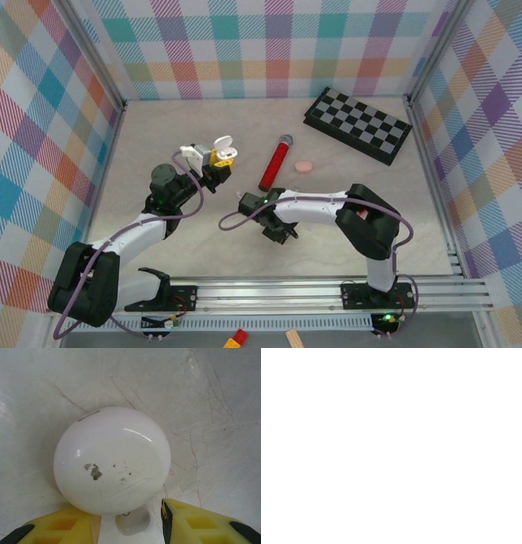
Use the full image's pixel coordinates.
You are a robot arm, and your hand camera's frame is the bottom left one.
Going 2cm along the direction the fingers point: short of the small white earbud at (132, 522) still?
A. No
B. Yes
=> A.
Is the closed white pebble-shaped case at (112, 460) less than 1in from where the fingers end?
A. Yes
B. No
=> B.
